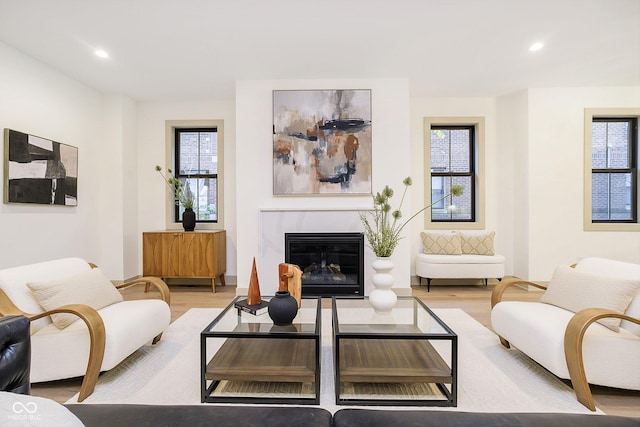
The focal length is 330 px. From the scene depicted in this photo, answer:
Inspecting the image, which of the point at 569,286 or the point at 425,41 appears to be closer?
the point at 569,286

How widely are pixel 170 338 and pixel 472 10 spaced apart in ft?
12.7

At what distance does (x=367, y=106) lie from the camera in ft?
14.4

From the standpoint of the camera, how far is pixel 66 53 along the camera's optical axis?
3.67 meters

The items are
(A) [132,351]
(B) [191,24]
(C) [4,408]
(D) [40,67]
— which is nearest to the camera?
(C) [4,408]

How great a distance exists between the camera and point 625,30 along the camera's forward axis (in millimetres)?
3271

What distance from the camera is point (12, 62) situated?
354 centimetres

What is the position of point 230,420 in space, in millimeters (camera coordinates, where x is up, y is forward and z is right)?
(-603, 973, -261)

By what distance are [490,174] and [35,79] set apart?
6.09 metres

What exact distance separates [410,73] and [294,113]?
1.56m

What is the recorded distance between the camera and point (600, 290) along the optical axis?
2.19 metres

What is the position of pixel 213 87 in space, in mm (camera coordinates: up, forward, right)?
(1766, 4684, -1493)

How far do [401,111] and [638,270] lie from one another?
2.93 metres

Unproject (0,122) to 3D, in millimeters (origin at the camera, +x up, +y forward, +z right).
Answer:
(928, 3408, -3259)

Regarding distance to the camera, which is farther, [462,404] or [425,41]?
[425,41]

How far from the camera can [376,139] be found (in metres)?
4.41

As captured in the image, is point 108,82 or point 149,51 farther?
point 108,82

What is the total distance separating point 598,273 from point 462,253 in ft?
8.17

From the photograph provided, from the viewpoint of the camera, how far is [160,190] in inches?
207

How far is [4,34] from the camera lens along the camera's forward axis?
10.7 feet

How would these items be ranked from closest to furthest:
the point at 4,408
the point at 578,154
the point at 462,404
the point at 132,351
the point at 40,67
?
the point at 4,408 < the point at 462,404 < the point at 132,351 < the point at 40,67 < the point at 578,154

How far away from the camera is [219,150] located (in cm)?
521

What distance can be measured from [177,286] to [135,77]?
294cm
